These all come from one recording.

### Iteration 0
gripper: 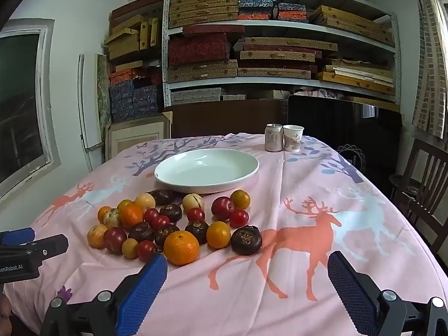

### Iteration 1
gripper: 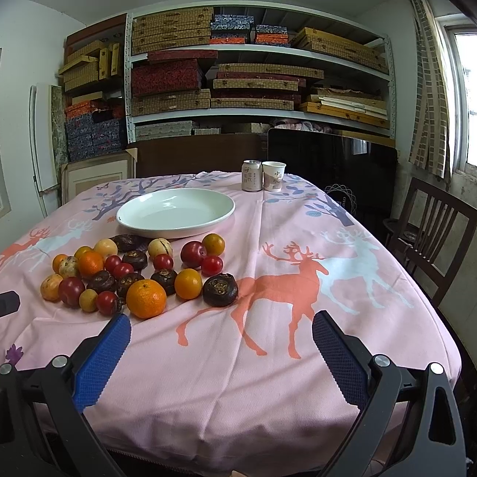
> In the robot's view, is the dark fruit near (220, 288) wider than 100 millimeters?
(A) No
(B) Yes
(A) No
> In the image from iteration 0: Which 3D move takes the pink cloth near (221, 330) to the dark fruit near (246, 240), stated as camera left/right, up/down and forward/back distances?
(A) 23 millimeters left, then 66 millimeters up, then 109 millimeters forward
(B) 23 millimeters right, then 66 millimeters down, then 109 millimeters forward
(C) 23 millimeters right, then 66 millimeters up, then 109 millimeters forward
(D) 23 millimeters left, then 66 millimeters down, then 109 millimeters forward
(C) 23 millimeters right, then 66 millimeters up, then 109 millimeters forward
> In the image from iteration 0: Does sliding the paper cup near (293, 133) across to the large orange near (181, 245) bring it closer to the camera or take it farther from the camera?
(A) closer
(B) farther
(A) closer
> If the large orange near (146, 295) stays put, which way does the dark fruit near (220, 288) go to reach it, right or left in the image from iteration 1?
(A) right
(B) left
(B) left
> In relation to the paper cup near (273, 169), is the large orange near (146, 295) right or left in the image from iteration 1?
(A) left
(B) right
(A) left
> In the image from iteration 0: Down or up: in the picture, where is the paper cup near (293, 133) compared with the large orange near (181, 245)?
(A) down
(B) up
(B) up
